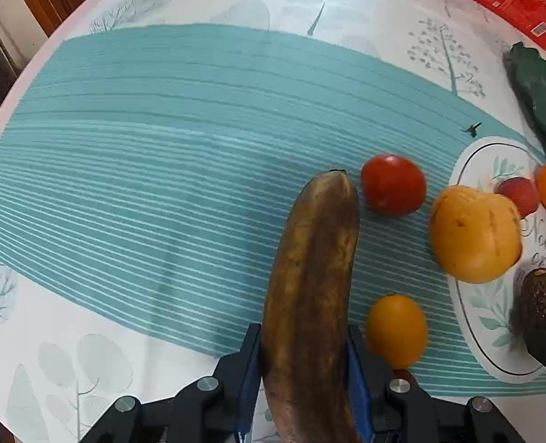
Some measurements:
Question: Does the point at (446, 170) sit beyond the 100 mm mark from the camera?
Answer: yes

Question: The banana located at (311, 318) — depth in mm?
Answer: roughly 92 mm

Question: Looking at this photo, what's the depth of the point at (455, 242) in mm?
Answer: roughly 111 mm

